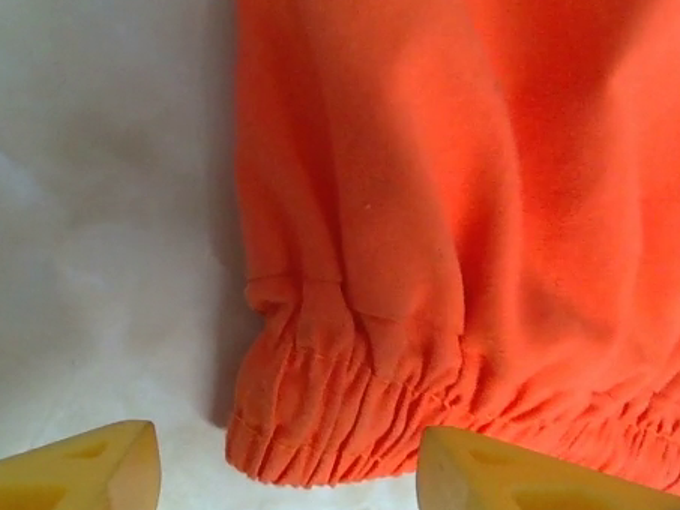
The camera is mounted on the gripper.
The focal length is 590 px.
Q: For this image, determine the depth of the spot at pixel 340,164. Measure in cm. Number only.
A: 11.5
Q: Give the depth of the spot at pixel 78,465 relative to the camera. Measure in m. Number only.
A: 0.074
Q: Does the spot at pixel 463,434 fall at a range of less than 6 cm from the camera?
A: no
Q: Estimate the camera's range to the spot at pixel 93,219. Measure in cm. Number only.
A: 10.6
